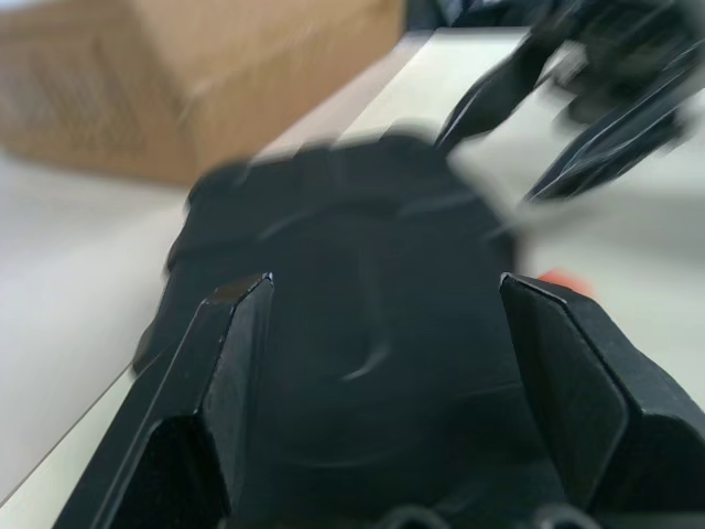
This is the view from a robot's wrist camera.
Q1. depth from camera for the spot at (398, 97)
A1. About 43.8 cm.

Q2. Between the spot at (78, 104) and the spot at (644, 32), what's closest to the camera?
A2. The spot at (644, 32).

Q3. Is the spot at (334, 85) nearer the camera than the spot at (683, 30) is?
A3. No.

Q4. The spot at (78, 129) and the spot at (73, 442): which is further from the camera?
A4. The spot at (78, 129).

